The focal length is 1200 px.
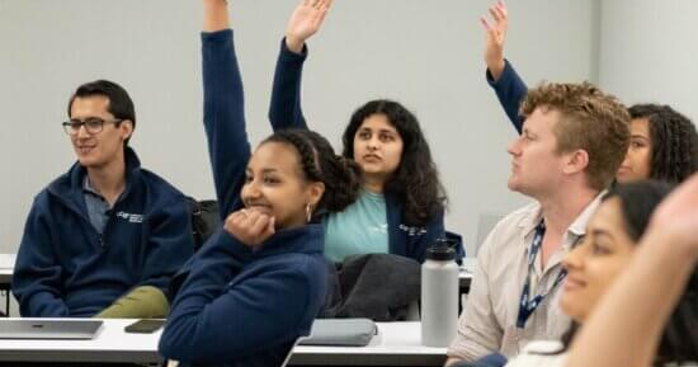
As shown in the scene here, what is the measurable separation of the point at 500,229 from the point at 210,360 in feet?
2.44

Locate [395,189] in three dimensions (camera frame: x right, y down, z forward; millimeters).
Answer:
(158, 22, 4071)

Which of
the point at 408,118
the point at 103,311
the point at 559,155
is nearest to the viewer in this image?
the point at 559,155

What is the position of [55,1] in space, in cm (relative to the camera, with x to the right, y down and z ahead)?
(-158, -98, 650)

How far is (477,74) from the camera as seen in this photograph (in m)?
6.58

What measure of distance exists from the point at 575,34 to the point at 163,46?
228cm

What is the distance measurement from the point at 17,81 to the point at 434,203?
10.9 feet

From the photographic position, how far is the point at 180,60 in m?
6.54

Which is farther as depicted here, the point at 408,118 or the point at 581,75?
the point at 581,75

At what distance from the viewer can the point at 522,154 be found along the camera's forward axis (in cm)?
274

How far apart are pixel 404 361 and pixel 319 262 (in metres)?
0.53

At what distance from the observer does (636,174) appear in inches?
132

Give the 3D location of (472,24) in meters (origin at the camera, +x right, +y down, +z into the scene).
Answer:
(0.68, -0.87, 6.55)

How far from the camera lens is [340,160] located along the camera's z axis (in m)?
2.67

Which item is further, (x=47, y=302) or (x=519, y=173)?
(x=47, y=302)

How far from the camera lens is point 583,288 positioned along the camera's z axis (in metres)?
1.57

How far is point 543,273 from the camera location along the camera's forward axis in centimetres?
258

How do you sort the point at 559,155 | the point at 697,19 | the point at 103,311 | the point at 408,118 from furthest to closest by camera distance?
the point at 697,19 > the point at 408,118 > the point at 103,311 > the point at 559,155

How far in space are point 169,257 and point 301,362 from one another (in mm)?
948

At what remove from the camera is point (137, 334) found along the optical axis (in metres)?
3.13

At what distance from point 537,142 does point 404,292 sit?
89 cm

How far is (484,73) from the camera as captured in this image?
6571 millimetres

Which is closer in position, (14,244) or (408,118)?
(408,118)
